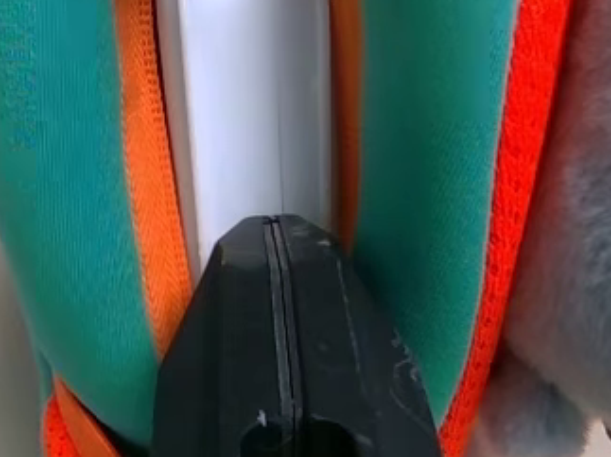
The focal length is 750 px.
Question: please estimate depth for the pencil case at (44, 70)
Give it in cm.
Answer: 9.0 centimeters

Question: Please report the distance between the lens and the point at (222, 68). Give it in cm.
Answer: 10.4 centimeters

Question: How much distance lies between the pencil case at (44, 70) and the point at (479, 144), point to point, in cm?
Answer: 5.5 centimeters

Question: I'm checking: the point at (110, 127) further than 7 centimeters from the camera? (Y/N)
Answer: Y

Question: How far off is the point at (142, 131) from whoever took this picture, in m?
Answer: 0.103 meters

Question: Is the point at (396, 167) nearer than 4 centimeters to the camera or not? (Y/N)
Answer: N

